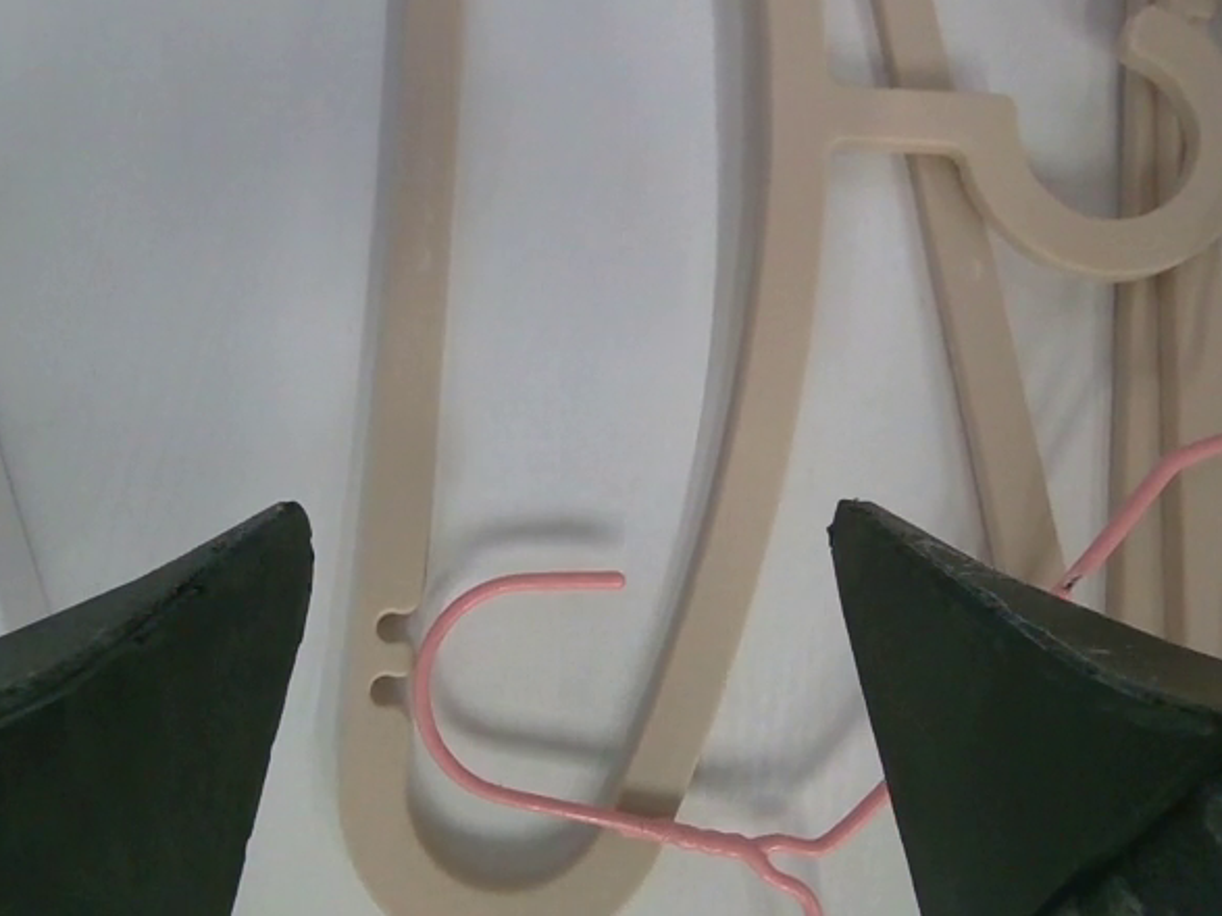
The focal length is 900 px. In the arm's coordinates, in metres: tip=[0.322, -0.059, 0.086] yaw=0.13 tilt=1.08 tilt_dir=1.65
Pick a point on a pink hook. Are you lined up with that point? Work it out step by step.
Pink hook: at (527, 583)
Where the gripper would land, going straight down: (545, 550)
Error right in the picture ≈ -0.005 m
Error up in the picture ≈ -0.008 m
Picture right, in the arm's axes = (cos(yaw), sin(yaw)) = (cos(0.13), sin(0.13)) = (0.992, 0.130)
Picture up, in the arm's axes = (-sin(yaw), cos(yaw)) = (-0.130, 0.992)
Move = error right × picture right + error up × picture up = -0.005 × (0.992, 0.130) + (-0.008) × (-0.130, 0.992) = (-0.004, -0.009) m
Target = tip + move = (0.322, -0.059) + (-0.004, -0.009) = (0.318, -0.068) m
Distance to move = √((-0.004)² + (-0.009)²) = 0.010 m
Lined up (within 0.02 m)? 0.010 < 0.02, so yes
